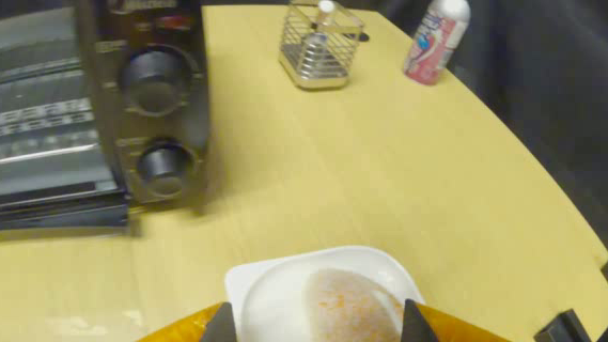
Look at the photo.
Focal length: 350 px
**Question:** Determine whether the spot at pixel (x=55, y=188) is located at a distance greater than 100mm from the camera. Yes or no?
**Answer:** yes

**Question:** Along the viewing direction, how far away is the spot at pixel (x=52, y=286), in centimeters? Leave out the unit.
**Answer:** 19.3

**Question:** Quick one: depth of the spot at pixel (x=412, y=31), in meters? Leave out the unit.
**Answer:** 0.778

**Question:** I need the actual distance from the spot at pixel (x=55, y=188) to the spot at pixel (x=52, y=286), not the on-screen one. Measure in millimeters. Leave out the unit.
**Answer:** 82

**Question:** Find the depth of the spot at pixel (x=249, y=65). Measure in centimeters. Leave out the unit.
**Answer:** 43.4

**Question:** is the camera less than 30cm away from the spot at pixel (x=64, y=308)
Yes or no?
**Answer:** yes

